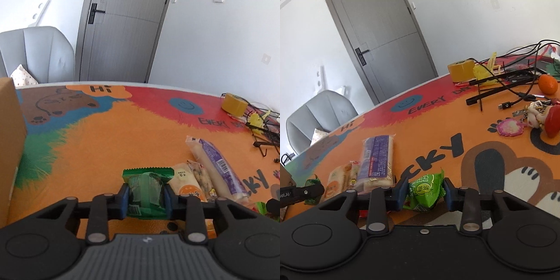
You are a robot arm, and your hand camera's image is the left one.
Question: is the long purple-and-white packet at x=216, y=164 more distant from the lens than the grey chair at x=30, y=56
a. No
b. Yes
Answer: a.

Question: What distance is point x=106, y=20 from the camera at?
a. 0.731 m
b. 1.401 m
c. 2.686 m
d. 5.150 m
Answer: b.

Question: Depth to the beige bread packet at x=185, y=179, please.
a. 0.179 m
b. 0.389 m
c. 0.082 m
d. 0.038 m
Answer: a.

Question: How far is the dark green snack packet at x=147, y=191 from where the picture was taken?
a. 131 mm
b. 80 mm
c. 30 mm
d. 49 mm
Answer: a.

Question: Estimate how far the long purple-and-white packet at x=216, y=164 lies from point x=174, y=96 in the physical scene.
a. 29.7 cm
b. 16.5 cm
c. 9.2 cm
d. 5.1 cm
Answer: a.

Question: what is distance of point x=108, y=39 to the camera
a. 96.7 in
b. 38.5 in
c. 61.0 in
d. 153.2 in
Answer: c.

